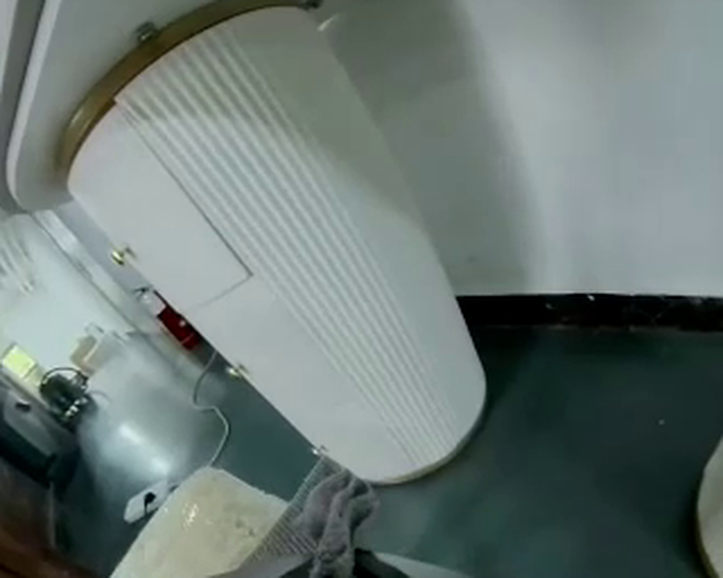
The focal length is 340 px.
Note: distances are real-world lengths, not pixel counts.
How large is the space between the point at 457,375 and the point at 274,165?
1.328 feet

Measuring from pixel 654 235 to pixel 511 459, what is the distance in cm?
46.6

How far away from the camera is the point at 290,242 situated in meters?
0.372

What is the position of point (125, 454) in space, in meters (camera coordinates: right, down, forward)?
(-1.107, 0.715, 1.257)

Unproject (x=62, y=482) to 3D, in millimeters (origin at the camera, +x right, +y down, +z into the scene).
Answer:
(-1674, 963, 1302)

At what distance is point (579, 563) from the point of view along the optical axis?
0.327 metres

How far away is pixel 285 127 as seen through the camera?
0.341 m

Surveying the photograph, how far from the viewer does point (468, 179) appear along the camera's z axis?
0.646 m

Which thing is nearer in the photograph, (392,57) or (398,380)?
(398,380)

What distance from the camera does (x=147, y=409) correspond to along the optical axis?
4.983 ft

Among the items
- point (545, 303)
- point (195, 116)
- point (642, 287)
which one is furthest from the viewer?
point (545, 303)

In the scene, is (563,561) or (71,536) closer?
(563,561)

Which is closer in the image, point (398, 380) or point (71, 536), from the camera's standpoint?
point (398, 380)

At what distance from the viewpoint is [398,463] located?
0.534 m

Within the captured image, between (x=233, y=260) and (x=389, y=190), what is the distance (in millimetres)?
207

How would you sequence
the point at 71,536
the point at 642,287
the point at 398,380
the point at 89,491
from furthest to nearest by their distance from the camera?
the point at 89,491
the point at 71,536
the point at 642,287
the point at 398,380

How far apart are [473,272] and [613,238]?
297 mm

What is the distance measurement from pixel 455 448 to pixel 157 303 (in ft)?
6.027

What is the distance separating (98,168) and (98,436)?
212.2 cm

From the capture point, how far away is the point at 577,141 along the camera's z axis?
19.79 inches

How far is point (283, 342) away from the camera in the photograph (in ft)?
1.384

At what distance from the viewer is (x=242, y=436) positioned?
0.962m

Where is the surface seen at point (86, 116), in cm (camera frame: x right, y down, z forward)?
(-26.2, -18.5, 28.0)
